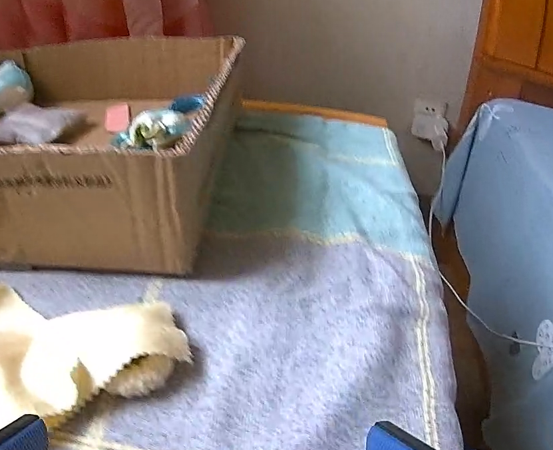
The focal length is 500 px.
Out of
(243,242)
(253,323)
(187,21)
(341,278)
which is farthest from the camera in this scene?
(187,21)

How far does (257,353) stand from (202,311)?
0.129 feet

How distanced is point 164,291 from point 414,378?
5.46 inches

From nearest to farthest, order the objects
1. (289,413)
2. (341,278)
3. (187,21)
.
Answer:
(289,413) < (341,278) < (187,21)

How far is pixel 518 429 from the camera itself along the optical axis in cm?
61.8

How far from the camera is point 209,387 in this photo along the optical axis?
0.699 feet

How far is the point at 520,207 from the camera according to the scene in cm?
75.6

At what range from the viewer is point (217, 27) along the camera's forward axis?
3.601 feet

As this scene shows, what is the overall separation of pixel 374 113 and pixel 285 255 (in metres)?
1.00

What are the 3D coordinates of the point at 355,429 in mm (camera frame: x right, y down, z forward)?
(36, 86, 199)

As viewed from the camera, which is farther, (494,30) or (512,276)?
(494,30)

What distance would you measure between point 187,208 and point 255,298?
0.06 m

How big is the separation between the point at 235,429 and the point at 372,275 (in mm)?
124

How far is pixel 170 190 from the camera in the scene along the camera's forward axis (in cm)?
23.3

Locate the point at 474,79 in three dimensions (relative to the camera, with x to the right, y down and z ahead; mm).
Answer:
(433, -327, 992)

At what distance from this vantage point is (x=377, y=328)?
0.24m

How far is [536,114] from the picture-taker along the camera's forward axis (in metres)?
0.90

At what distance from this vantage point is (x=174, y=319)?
0.24 metres

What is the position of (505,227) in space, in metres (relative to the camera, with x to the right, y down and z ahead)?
(0.400, -0.009, 0.800)

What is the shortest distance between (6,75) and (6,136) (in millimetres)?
87

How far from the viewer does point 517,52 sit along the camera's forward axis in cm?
90.5

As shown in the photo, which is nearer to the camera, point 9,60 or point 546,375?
point 9,60

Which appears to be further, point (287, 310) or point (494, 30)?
point (494, 30)
